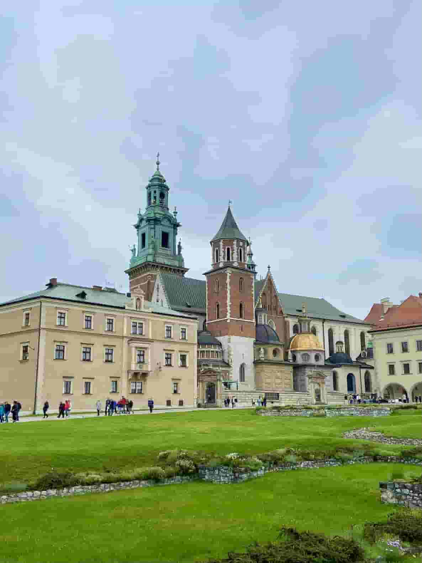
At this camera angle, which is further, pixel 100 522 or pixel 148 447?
pixel 148 447

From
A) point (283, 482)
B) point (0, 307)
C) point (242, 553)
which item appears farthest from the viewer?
point (0, 307)

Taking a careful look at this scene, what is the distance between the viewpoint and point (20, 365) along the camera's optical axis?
58031 millimetres

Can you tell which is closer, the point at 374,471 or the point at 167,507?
the point at 167,507

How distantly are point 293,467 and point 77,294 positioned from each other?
136 ft

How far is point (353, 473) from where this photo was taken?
76.8 feet

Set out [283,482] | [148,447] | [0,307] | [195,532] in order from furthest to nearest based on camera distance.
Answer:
[0,307], [148,447], [283,482], [195,532]

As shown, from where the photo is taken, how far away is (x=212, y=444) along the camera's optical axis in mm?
27016

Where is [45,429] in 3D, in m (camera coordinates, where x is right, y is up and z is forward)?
(-9.21, -8.21, 33.50)

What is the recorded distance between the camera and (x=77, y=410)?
5722cm

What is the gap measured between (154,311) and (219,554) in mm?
54111

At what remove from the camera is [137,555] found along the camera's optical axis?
42.8ft

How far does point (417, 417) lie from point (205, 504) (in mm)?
28474

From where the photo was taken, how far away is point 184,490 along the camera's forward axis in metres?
20.3

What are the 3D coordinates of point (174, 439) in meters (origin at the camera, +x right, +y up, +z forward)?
(-1.75, -7.62, 29.19)

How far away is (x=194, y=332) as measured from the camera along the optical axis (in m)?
70.2

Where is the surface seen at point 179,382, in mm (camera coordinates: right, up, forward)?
(-3533, -11298, 67750)

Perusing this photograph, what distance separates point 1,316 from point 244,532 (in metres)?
52.1

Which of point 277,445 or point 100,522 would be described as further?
point 277,445

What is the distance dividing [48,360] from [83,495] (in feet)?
128

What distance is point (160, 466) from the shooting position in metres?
22.5

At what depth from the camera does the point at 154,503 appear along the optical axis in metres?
18.1

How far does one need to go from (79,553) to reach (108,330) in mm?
49453
